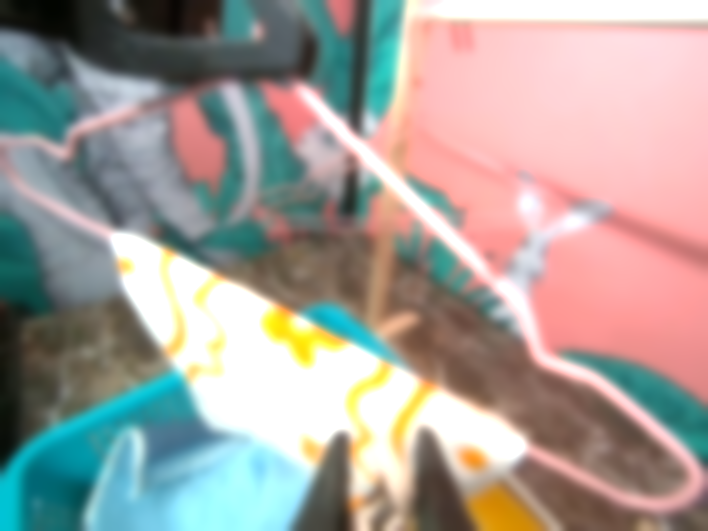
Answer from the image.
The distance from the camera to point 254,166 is 71.6 centimeters.
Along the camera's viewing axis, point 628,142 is 41.8 centimeters out.
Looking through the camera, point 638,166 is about 41.4 centimeters away.
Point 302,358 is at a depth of 16.3 centimeters.
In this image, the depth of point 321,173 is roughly 83.8 centimeters.
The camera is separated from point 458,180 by 64.8 centimeters.
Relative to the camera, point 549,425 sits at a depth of 43.7 centimeters.
